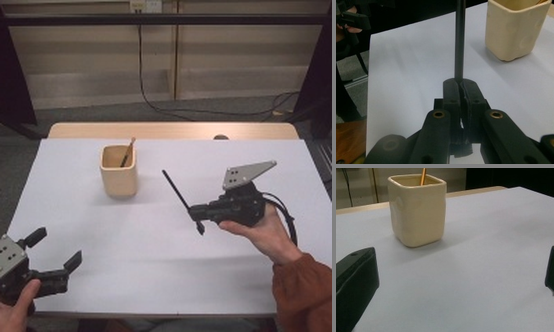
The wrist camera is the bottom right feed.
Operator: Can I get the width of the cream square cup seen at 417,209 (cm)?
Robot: Approximately 9.7 centimetres.
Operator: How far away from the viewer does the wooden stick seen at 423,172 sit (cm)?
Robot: The depth is 33.0 centimetres.
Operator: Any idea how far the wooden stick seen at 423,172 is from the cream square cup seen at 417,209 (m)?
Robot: roughly 0.095 metres
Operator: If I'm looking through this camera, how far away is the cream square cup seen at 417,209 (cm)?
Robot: That's 27.7 centimetres.
